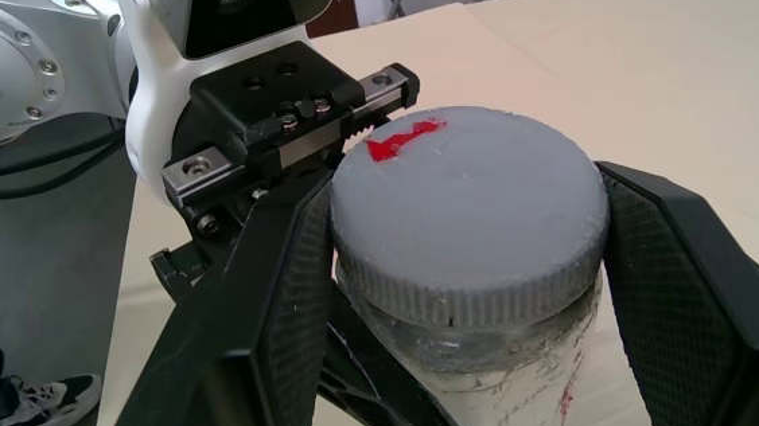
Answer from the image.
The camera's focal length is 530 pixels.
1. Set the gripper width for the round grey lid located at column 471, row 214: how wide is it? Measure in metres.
Around 0.045 metres, I'd say.
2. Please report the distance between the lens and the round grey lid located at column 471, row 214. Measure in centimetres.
The depth is 8.5 centimetres.
